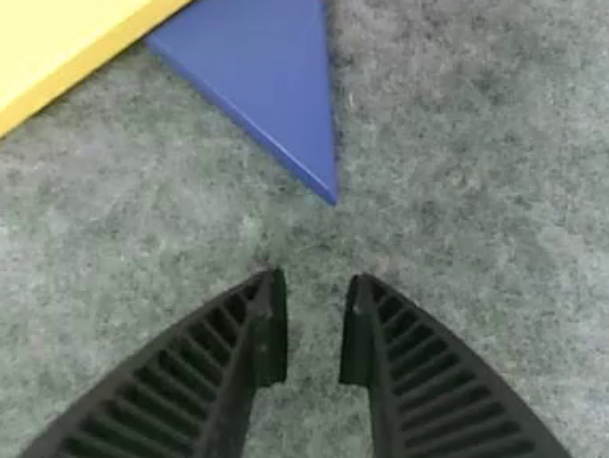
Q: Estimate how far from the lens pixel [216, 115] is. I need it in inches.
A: 5.6 in
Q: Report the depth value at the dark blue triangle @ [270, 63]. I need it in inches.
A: 5.4 in
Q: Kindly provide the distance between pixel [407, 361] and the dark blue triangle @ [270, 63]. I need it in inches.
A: 2.5 in
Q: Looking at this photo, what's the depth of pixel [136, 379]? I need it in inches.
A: 3.9 in
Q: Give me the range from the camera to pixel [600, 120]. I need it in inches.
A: 6.1 in
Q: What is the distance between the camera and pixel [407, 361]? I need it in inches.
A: 4.2 in
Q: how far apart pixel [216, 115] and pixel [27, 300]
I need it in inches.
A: 1.9 in
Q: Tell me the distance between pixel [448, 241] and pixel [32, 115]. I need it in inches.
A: 3.4 in
